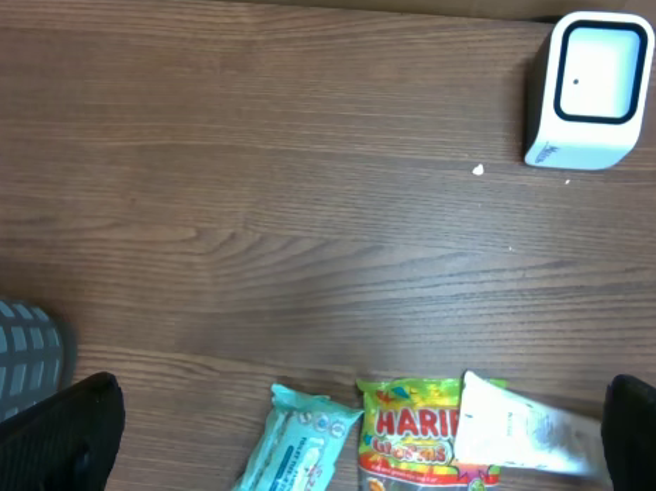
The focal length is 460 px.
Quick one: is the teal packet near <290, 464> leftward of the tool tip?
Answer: yes
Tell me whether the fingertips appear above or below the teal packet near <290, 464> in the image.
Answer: above
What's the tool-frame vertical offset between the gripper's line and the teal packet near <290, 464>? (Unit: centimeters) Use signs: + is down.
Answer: 27.2
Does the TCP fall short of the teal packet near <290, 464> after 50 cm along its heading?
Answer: no
